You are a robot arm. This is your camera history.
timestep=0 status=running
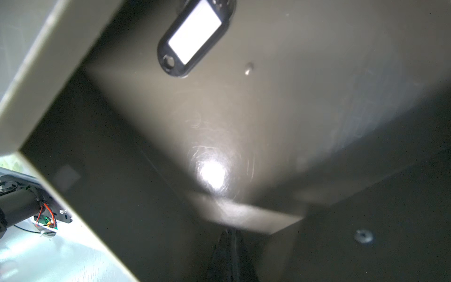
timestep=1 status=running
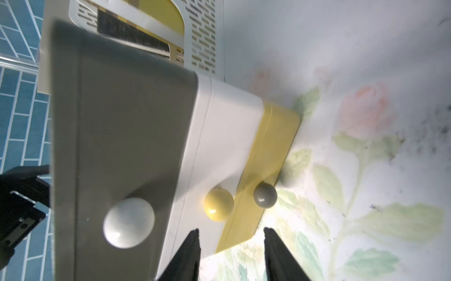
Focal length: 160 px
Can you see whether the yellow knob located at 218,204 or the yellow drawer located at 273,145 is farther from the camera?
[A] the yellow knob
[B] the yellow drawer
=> B
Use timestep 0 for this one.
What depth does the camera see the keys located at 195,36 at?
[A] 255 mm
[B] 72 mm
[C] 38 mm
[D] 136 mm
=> B
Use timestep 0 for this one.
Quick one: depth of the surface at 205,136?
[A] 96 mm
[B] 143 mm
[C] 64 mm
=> A
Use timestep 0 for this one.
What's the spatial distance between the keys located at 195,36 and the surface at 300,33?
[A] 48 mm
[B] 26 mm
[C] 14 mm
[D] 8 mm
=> A
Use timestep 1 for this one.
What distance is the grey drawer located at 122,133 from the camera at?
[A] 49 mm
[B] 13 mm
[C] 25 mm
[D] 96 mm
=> D
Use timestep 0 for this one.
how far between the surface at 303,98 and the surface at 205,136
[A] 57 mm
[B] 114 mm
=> A
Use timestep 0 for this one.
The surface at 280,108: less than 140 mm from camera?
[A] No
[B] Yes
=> B
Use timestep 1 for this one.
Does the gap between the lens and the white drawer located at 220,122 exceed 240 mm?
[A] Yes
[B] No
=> B
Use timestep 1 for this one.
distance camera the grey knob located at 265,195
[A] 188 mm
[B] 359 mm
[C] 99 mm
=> A
